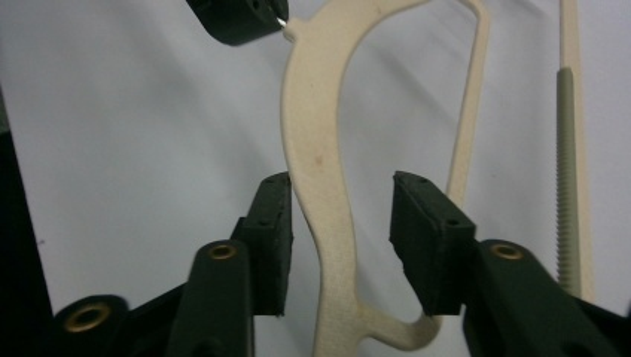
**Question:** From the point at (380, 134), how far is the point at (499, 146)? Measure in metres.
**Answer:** Roughly 0.066 m in a straight line.

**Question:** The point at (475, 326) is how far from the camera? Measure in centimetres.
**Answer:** Looks like 6.7 cm.

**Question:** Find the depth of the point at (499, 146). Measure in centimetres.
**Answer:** I'd estimate 17.3 cm.

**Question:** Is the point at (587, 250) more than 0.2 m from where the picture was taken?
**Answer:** No.

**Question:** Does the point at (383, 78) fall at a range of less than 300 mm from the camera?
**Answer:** Yes.

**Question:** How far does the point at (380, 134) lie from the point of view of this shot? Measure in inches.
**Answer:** About 6.6 in from the camera.

